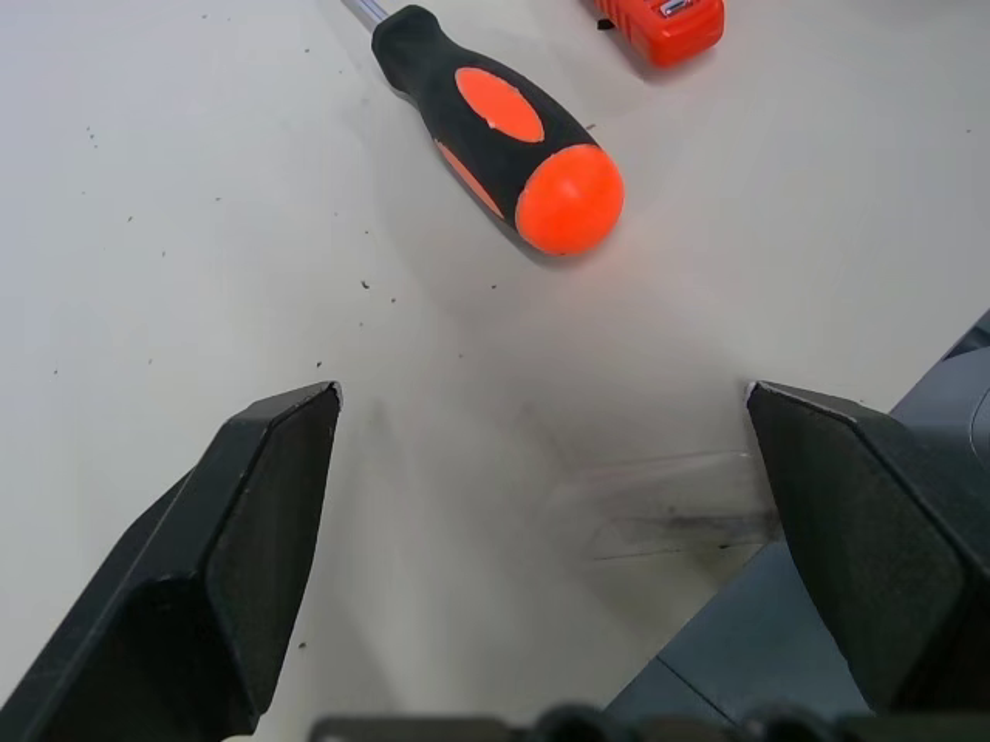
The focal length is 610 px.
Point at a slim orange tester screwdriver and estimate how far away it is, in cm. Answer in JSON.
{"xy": [531, 163], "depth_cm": 11.3}
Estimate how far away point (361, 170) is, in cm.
14.4
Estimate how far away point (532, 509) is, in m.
0.108
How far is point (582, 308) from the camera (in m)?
0.120
